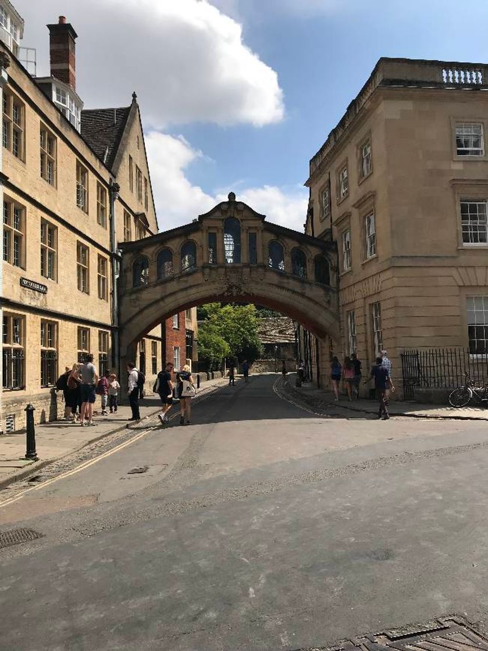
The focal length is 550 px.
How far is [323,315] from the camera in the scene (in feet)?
88.7

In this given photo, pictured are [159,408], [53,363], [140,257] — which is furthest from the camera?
[140,257]

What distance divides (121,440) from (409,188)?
1457 centimetres

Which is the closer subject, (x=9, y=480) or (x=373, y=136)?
(x=9, y=480)

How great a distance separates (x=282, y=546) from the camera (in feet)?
16.5

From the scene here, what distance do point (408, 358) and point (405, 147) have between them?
8210 millimetres

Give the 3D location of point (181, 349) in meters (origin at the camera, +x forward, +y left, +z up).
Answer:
(39.09, 4.44, -1.68)

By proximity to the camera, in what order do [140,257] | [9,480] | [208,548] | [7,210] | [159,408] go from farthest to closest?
[140,257] → [159,408] → [7,210] → [9,480] → [208,548]

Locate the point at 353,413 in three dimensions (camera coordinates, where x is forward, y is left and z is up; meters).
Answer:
(18.06, -3.62, -2.90)

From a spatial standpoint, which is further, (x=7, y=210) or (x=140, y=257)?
(x=140, y=257)

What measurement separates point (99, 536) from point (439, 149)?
2042 cm

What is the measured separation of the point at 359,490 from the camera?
7.05 metres

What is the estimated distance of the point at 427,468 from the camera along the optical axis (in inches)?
324

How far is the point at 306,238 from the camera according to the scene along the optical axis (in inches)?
1075

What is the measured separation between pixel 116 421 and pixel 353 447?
930 centimetres

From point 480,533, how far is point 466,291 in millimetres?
17305

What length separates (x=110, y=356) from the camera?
24.8 m

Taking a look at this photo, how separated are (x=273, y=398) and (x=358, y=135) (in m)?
12.7

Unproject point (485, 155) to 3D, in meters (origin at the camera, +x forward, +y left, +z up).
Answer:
(21.59, -9.50, 6.70)

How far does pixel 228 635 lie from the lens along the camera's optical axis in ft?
11.3

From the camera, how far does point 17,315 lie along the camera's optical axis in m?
15.1

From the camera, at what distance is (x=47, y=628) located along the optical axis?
3.64 m

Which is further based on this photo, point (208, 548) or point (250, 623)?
point (208, 548)
